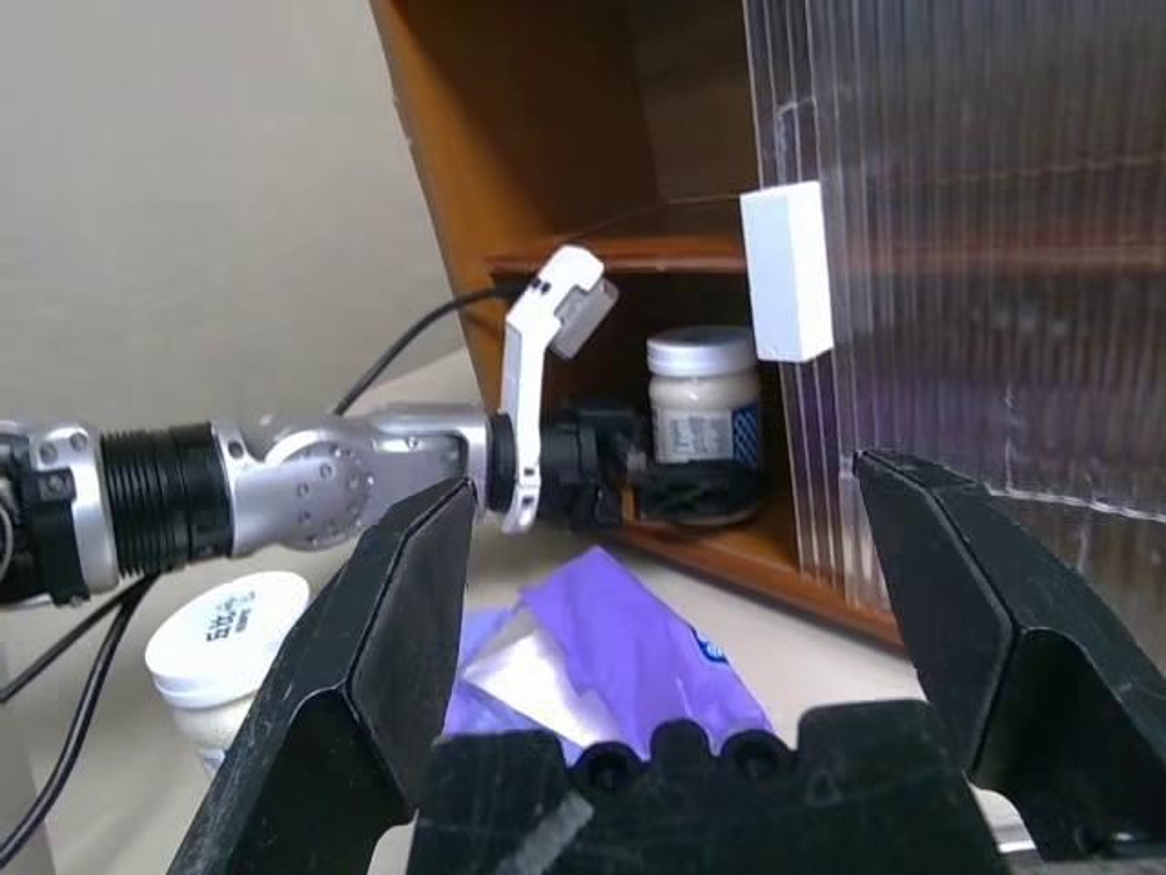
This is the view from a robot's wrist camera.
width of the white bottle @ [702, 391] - 5.0 centimeters.
